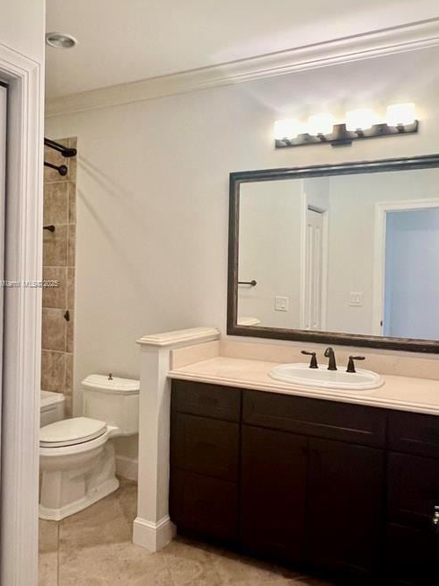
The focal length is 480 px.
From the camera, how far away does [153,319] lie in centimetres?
315

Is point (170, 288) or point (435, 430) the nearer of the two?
point (435, 430)

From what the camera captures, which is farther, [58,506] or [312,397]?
[58,506]

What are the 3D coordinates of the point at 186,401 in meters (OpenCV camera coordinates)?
(-0.17, 0.54, 2.43)

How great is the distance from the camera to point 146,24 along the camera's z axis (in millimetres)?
2320

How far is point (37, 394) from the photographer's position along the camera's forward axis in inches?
58.7

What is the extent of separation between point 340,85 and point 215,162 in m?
0.82

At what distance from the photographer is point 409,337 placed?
95.1 inches

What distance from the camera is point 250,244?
284 cm

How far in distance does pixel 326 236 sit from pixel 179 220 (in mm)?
935

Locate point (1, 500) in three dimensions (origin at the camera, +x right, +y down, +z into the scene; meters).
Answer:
(-0.65, 0.62, 1.45)

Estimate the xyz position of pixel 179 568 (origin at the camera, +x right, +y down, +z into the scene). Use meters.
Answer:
(-0.19, 1.29, 2.30)

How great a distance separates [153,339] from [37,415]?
0.97 metres

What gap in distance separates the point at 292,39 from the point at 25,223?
1.78 metres

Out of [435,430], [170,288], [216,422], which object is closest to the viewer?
[435,430]

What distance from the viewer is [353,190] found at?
8.43ft

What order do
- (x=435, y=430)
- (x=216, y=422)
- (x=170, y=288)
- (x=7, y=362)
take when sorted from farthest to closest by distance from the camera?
(x=170, y=288)
(x=216, y=422)
(x=435, y=430)
(x=7, y=362)

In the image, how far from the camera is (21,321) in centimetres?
143

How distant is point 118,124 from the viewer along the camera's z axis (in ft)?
10.6

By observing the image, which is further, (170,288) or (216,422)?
(170,288)

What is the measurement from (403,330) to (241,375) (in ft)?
2.75

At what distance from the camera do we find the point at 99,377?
3232 millimetres

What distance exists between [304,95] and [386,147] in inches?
21.4
